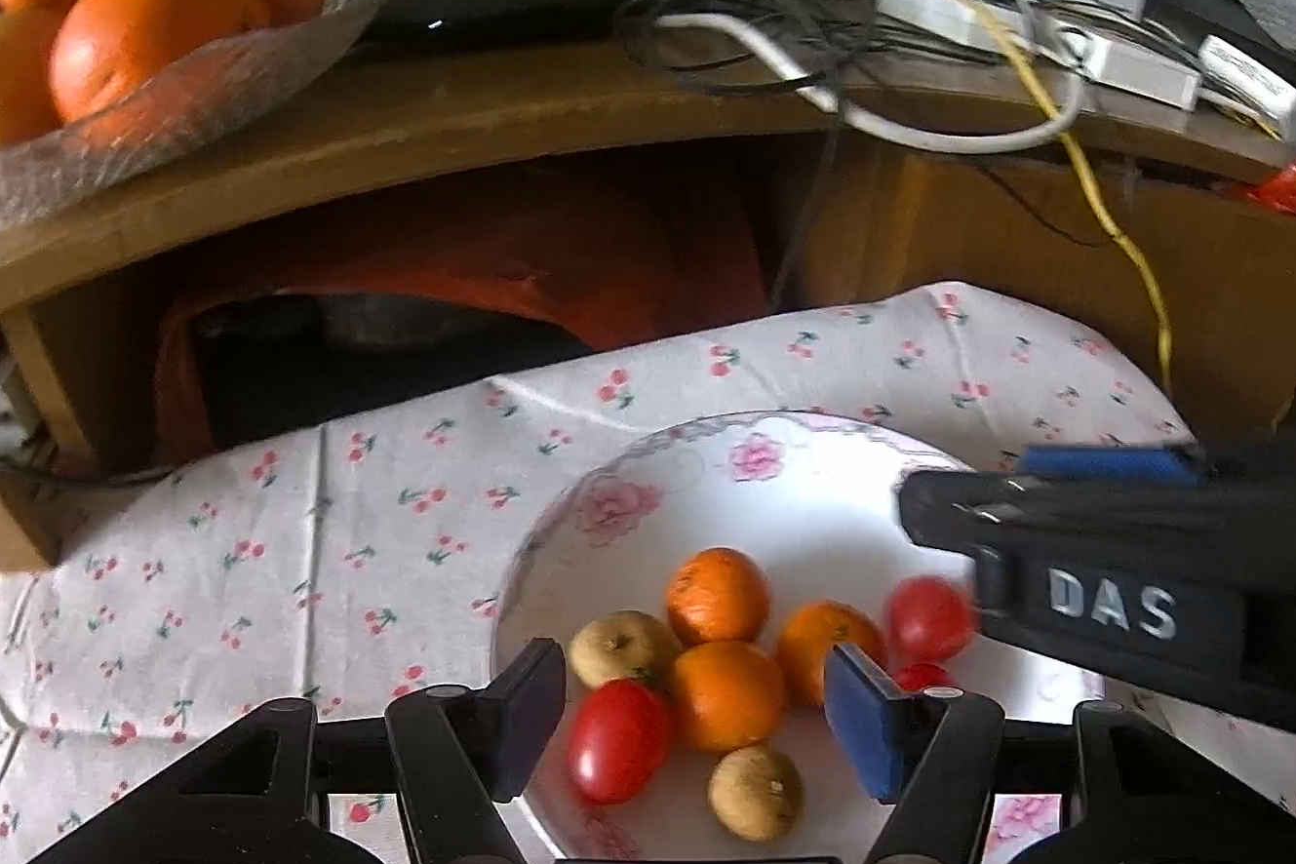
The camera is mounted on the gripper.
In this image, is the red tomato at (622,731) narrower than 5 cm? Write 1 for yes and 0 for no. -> 1
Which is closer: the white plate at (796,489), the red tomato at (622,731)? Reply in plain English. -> It looks like the red tomato is nearer.
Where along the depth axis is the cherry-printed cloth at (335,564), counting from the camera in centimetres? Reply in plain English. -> It's about 24.9 cm away.
